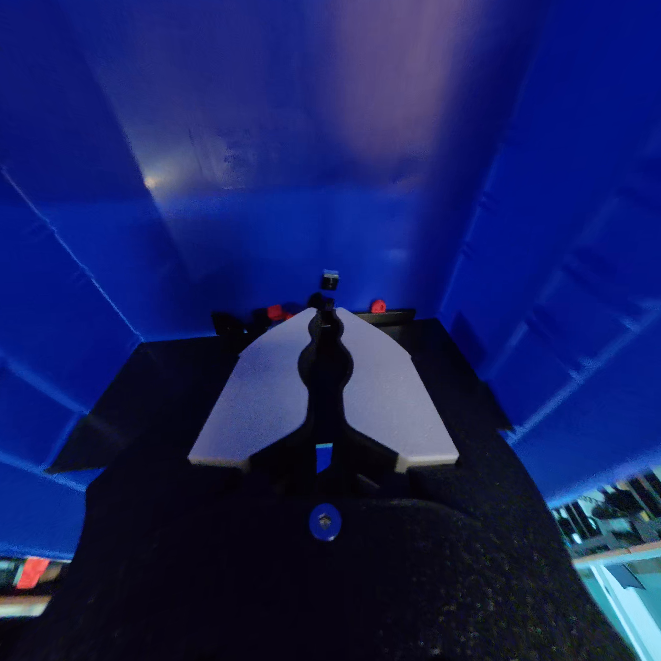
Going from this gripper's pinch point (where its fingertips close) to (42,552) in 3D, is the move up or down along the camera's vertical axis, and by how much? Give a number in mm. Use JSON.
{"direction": "down", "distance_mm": 102}

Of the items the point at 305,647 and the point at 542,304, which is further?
the point at 542,304

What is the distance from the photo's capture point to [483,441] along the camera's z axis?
68mm

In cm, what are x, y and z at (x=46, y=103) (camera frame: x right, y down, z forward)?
(-9.2, -7.3, 9.0)

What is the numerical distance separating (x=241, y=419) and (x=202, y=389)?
0.017m

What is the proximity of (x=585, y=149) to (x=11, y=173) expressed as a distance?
19.2 centimetres

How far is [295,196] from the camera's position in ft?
0.385

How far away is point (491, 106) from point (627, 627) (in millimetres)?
7146

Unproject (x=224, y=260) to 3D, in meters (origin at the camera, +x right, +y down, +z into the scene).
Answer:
(-0.052, -0.035, 0.136)

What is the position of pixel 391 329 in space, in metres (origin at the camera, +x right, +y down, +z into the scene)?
(0.036, -0.001, 0.166)

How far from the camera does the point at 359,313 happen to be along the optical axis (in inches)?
6.54

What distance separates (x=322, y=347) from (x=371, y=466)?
0.285 ft

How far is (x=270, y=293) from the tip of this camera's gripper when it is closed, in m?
0.035

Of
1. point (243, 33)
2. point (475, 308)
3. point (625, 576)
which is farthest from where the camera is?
point (625, 576)

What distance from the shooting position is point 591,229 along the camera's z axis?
7.9cm

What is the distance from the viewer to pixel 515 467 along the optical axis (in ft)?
0.207

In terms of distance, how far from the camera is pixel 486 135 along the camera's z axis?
0.106m

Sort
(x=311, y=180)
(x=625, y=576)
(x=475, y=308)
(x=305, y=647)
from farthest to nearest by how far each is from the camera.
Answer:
1. (x=625, y=576)
2. (x=475, y=308)
3. (x=311, y=180)
4. (x=305, y=647)

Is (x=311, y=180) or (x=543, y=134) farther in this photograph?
(x=311, y=180)

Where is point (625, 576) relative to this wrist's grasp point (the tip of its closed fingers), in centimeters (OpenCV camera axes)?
(321.1, 268.6, 287.4)

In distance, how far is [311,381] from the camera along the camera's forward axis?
0.138 metres

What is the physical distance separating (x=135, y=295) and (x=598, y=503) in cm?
380.8

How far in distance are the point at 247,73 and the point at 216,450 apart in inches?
4.44

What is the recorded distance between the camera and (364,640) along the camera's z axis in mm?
38

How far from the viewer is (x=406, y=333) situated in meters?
0.164

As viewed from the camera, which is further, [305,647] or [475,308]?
[475,308]

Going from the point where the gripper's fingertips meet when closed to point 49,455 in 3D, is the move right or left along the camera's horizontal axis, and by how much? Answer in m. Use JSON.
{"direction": "left", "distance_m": 0.118}
